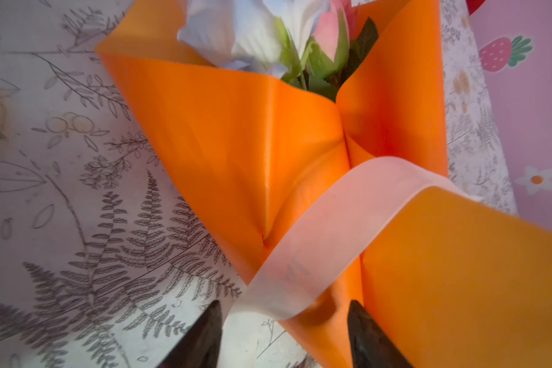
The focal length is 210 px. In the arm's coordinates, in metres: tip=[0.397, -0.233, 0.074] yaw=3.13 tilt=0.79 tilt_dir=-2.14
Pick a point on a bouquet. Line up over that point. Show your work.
Bouquet: at (225, 91)
Spot straight below the gripper: (241, 282)
Offset right in the picture ~ -0.035 m
Offset up in the picture ~ 0.081 m
Picture right, in the arm's axes = (cos(yaw), sin(yaw)) = (cos(3.13), sin(3.13)) = (-1.000, 0.012)
Picture up, in the arm's axes = (-sin(yaw), cos(yaw)) = (-0.012, -1.000)
Move = offset right * picture right + offset up * picture up = -0.035 * (-1.000, 0.012) + 0.081 * (-0.012, -1.000) = (0.034, -0.081) m
New position = tip + move = (0.397, -0.233) + (0.034, -0.081) = (0.431, -0.314) m
Distance to move = sqrt(0.034**2 + (-0.081)**2) = 0.088 m
Already lined up (within 0.02 m)? 0.088 >= 0.02, so no
